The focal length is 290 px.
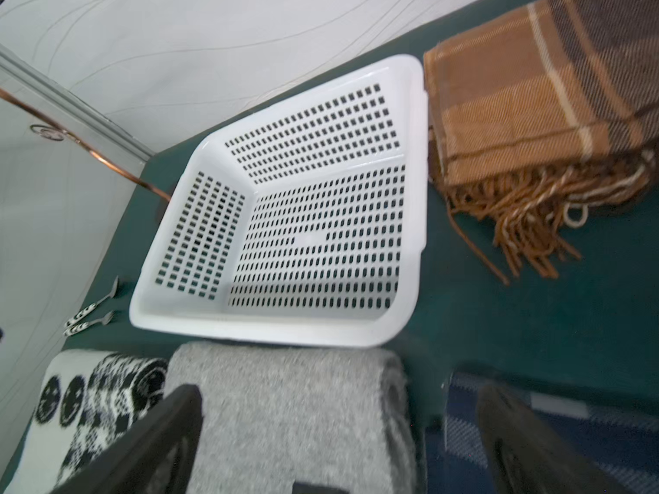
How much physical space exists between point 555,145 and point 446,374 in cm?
20.3

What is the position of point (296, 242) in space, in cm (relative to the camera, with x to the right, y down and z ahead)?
(-4.5, -0.6, 40.1)

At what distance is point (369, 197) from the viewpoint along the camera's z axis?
0.374m

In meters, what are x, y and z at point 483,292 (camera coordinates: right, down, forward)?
(0.139, 0.038, 0.267)

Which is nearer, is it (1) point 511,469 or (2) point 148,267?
(1) point 511,469

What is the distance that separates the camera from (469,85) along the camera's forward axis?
12.78 inches

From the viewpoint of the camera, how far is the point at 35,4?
20.36 inches

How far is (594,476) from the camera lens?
0.184ft

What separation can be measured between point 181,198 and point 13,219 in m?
0.485

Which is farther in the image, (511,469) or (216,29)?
(216,29)

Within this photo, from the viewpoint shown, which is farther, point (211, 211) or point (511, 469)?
point (211, 211)

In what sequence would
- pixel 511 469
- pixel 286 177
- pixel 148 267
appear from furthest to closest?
pixel 286 177
pixel 148 267
pixel 511 469

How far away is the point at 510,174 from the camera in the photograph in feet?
0.852

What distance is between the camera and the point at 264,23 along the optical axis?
51.4 centimetres

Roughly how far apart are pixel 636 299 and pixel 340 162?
322mm

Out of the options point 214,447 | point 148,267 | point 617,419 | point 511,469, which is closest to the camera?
point 511,469

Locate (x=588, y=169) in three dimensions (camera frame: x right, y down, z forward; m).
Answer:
(0.213, -0.060, 0.241)

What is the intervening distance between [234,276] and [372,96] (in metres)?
0.298

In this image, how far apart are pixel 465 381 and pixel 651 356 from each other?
0.120 m

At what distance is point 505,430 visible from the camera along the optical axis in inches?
3.17

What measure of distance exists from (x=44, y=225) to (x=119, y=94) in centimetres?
32.2

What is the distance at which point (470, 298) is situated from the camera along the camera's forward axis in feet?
0.886

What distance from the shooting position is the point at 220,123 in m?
0.707
